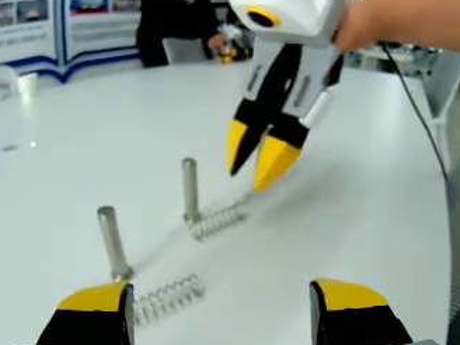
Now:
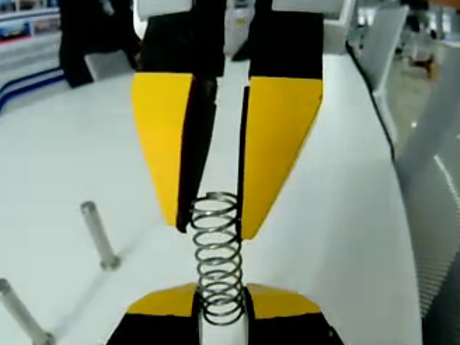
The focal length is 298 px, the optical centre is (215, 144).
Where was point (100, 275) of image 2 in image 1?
[181, 225]
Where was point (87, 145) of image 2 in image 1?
[167, 119]
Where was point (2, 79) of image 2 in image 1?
[75, 48]
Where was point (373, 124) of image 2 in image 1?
[427, 146]
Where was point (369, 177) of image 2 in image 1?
[420, 187]
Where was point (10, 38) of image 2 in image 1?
[88, 11]
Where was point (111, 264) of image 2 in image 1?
[193, 217]
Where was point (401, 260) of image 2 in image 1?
[437, 256]
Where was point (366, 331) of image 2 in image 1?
[402, 304]
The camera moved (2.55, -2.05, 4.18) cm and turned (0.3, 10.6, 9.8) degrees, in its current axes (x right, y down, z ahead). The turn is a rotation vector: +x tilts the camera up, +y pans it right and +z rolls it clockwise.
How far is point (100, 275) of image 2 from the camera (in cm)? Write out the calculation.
Same point in image 1: (181, 225)
Lens distortion: too large to triangulate
Estimated depth ≈ 20.4 cm
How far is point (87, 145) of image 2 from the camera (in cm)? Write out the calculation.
Same point in image 1: (167, 119)
Lens distortion: too large to triangulate
Estimated depth ≈ 48.7 cm
